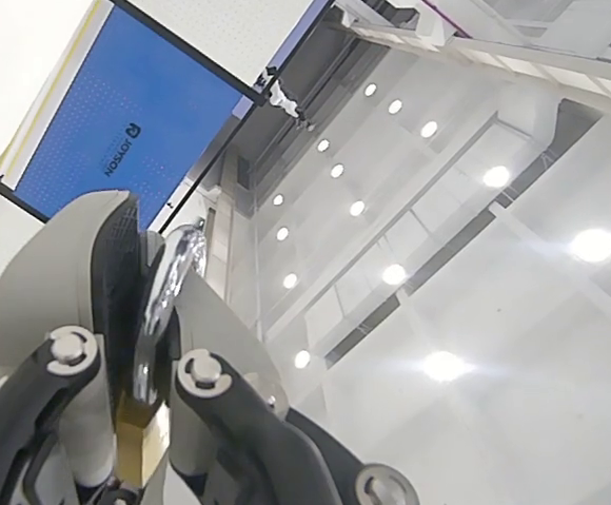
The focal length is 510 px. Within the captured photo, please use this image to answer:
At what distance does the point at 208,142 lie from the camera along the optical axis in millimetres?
3030

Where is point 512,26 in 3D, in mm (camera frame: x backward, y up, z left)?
(-10542, 4172, -3747)

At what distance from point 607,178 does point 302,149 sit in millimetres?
5755

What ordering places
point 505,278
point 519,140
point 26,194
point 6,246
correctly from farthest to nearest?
point 519,140
point 505,278
point 6,246
point 26,194

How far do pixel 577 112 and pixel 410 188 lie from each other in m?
2.885

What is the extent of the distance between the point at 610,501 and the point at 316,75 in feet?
30.531

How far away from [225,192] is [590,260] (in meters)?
6.507

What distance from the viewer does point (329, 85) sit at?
12.271m

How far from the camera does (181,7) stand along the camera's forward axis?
105.39 inches

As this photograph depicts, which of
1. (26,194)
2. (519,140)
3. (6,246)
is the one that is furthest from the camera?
(519,140)

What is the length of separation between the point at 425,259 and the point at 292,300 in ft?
8.834

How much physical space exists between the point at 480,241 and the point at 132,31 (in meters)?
8.070

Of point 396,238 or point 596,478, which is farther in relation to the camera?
point 396,238

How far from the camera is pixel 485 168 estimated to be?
10.344 metres

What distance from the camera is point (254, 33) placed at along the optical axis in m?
2.757

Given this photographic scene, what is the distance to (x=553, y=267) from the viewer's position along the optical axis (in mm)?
8820

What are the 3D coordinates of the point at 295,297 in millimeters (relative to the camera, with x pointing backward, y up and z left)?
(-11084, -956, 215)

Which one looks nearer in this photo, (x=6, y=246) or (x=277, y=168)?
(x=6, y=246)

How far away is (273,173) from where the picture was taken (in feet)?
40.541

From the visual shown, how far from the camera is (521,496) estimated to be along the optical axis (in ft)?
25.717

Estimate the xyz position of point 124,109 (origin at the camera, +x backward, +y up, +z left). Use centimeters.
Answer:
(-290.7, 87.9, 106.4)

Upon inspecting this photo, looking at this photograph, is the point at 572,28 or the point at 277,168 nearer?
the point at 572,28

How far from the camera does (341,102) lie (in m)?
12.157
